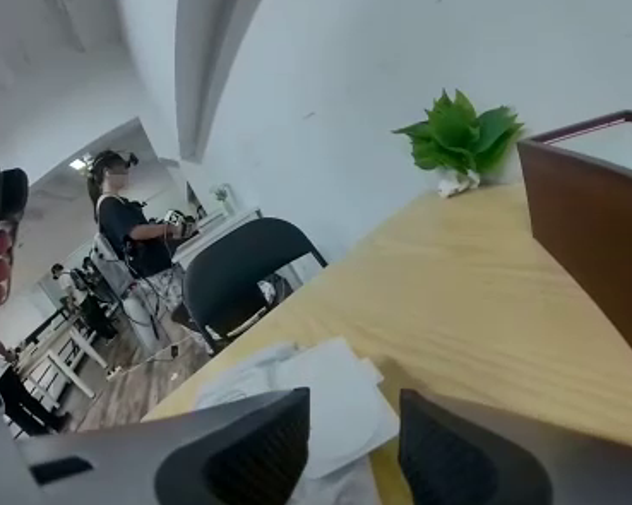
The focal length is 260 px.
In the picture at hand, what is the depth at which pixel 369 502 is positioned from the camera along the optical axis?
8.6cm

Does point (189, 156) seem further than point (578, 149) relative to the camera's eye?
Yes

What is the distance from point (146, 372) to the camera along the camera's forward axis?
7.310 ft

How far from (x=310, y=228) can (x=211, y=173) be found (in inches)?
68.00

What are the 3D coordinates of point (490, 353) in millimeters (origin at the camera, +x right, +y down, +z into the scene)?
(116, 68, 142)

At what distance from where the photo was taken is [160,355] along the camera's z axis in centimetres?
240.6

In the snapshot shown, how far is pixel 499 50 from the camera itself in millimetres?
244

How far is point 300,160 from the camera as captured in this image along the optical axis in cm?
87.9

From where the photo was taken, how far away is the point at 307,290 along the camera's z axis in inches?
14.53

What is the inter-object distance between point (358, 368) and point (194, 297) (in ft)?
2.484

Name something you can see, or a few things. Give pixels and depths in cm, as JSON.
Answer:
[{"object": "raised lid", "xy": [327, 411], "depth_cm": 12.8}]

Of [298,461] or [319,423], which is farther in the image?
[319,423]

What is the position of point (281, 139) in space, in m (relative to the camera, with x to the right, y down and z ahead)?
(-0.129, -0.408, 0.905)

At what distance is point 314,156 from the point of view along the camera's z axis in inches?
31.29

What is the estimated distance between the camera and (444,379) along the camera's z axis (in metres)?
0.148

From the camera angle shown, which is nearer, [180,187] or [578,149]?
[578,149]

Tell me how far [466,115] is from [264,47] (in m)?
0.645

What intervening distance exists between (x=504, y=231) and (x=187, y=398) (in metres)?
0.419
